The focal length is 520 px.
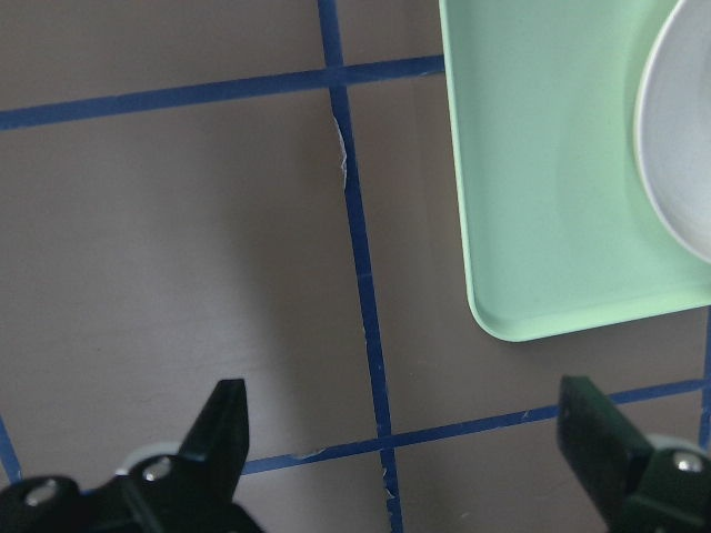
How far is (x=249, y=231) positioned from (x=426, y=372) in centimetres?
14.7

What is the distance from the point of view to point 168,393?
0.329m

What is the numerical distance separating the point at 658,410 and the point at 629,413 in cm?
2.2

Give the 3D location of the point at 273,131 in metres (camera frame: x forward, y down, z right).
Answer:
(0.293, -0.075, -0.051)

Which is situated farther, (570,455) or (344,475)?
(344,475)

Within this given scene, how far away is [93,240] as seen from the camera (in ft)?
0.977

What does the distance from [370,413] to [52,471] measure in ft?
0.685

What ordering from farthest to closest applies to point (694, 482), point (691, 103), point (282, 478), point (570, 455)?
point (282, 478) > point (691, 103) > point (570, 455) > point (694, 482)

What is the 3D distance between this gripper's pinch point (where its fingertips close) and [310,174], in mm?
174

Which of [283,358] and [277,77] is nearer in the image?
[277,77]

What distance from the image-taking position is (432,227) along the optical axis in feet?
1.046

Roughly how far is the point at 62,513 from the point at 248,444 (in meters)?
0.060

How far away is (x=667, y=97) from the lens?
1.002 feet

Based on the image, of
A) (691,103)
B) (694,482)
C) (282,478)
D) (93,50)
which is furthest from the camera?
(282,478)

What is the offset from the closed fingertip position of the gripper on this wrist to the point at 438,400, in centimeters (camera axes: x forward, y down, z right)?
(19.3, 5.3, 3.8)

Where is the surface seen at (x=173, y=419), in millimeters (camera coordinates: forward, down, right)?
(334, 99, -123)

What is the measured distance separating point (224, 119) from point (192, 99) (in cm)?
2.0

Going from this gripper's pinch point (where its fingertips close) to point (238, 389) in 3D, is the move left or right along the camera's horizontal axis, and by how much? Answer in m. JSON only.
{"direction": "left", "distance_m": 0.045}

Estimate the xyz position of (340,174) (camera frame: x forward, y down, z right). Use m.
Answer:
(0.304, -0.053, -0.014)

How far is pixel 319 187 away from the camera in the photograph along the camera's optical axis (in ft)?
0.998

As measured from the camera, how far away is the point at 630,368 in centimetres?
36.3

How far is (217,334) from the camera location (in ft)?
1.056

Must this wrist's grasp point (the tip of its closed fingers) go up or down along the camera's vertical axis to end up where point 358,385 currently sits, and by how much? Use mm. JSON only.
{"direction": "down", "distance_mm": 41}

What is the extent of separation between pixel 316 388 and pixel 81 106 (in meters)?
0.214

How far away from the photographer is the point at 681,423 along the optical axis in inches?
15.03

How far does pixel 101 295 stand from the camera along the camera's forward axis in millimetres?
307

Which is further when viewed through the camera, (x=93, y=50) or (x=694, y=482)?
(x=93, y=50)
